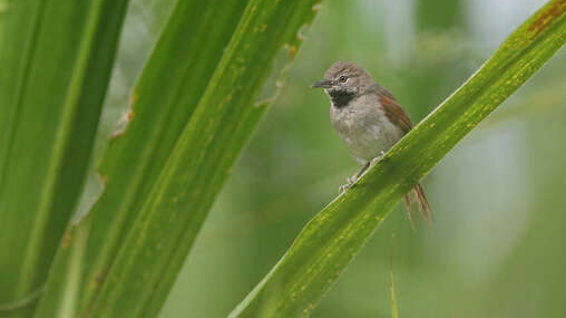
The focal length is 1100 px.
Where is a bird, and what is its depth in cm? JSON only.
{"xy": [367, 122], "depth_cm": 65.9}
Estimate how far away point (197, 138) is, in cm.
39.8
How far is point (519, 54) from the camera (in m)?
0.381
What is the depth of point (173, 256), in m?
0.405
